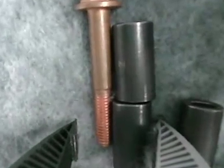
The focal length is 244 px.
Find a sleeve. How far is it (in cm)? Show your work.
Pixel: (131, 144)
Edges: (112, 137), (146, 138)
Apparent size = sqrt((146 - 112)^2 + (138 - 137)^2) = 34 px
Physical size: about 1.6 cm
Distance = focal length * physical size / apparent size = 244 * 1.6 / 34 = 11.5 cm
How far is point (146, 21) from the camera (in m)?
0.10
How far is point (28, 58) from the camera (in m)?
0.12
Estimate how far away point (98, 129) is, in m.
0.12
